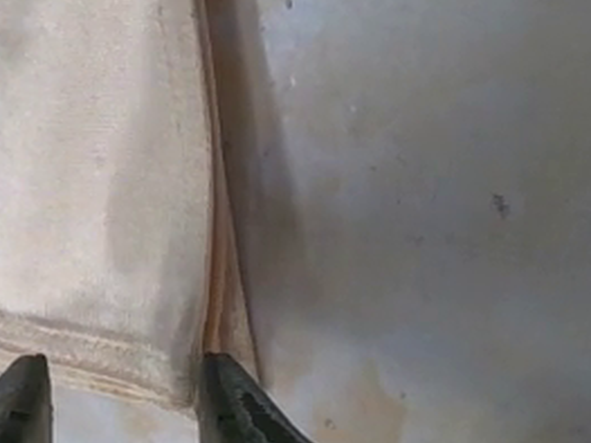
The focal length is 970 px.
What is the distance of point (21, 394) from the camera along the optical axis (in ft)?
0.388

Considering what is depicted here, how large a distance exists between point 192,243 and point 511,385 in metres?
0.055

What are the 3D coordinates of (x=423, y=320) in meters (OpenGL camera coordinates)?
(0.019, -0.015, -0.150)

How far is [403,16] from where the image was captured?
134 millimetres

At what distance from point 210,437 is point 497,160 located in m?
0.055

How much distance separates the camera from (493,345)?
0.146 meters

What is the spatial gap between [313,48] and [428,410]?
59 mm

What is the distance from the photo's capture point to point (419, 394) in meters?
0.156

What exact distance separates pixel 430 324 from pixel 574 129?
38mm

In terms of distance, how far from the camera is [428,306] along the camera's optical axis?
14.9cm

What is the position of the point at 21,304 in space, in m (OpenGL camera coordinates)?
(-0.057, -0.017, -0.196)

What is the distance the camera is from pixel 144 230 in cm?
16.8

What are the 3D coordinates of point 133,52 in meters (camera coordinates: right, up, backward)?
(-0.027, 0.028, -0.157)

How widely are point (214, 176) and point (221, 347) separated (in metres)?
0.032

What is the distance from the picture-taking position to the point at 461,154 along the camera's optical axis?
13.7 cm

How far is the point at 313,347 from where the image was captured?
0.537 feet

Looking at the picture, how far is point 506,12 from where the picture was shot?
12.7 centimetres

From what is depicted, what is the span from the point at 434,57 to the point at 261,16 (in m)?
0.027
